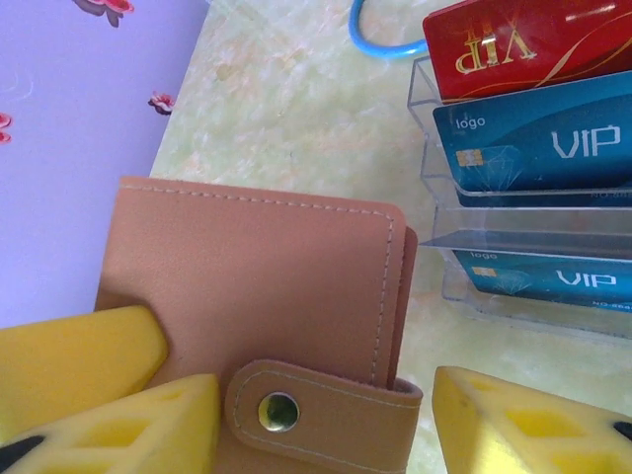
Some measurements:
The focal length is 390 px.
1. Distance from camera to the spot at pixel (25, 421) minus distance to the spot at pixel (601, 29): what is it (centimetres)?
-5.3
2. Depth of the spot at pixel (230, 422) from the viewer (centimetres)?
8.6
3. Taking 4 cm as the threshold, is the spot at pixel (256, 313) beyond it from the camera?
Yep.
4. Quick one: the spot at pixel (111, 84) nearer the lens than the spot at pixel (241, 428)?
Nope.
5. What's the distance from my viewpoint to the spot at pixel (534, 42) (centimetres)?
13.7
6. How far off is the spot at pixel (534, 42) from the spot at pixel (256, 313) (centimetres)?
13.6
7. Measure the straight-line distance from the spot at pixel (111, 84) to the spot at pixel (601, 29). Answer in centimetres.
65.0
